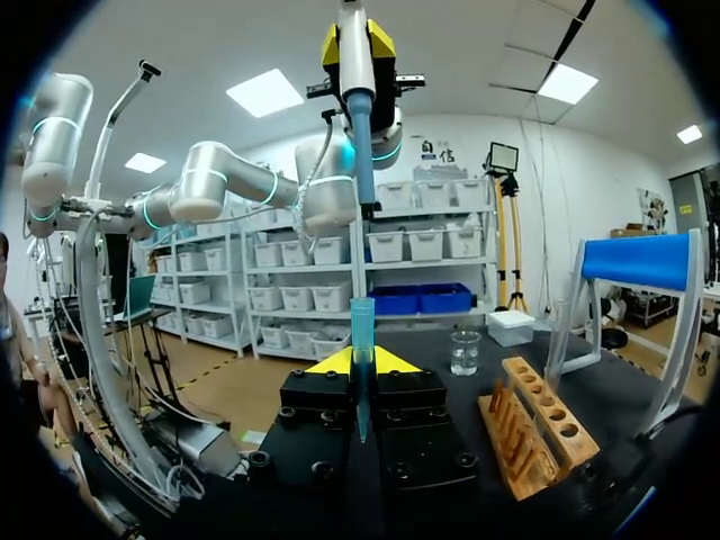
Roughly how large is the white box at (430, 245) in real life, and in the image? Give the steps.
Actual size ≈ 24.7 cm
Endpoints: (410, 246), (442, 245)
Size in the image = sqrt((442 - 410)^2 + (246 - 245)^2) = 32 px
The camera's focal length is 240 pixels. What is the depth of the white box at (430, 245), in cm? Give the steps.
Distance = focal length * actual size / size in the image = 240 * 24.7 / 32 = 185.2 cm
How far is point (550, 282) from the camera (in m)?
2.083
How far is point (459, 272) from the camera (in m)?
2.299
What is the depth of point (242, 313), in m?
2.505
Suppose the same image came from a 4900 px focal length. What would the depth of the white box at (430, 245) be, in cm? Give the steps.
Distance = focal length * actual size / size in the image = 4900 * 24.7 / 32 = 3782.2 cm
